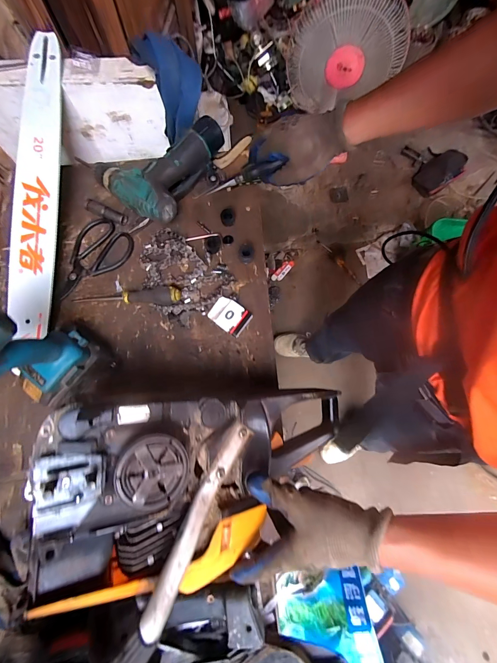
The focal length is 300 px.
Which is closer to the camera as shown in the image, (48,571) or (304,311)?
(48,571)

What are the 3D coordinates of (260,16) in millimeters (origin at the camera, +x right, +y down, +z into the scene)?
(61, -1612, 1487)

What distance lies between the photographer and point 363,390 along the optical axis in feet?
3.871

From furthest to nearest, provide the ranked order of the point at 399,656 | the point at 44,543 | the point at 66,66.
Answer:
the point at 399,656, the point at 66,66, the point at 44,543

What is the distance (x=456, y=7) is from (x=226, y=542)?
2.413m

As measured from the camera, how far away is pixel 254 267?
20.65 inches

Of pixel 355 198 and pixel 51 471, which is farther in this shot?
pixel 355 198

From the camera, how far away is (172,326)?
50.5 cm

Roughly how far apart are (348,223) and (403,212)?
0.278 m

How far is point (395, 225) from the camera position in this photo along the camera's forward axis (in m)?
1.423

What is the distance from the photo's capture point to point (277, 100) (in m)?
1.458

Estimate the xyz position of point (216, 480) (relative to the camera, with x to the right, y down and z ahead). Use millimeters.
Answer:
(-34, 159, 326)

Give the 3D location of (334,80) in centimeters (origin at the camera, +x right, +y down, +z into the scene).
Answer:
(31.5, -92.6, 107.8)

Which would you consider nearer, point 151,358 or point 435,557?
point 435,557

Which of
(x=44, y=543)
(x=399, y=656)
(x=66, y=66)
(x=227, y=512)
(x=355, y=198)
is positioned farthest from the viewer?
(x=355, y=198)

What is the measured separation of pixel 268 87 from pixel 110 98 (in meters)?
1.356

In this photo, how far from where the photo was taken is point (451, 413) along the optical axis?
37.0 centimetres

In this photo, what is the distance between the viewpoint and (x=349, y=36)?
3.213 ft

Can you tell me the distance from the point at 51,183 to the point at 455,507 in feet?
5.156

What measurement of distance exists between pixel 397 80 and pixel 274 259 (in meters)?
1.058

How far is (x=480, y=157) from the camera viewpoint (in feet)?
4.577

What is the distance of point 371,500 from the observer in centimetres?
119.7

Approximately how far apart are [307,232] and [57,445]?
131.7 cm
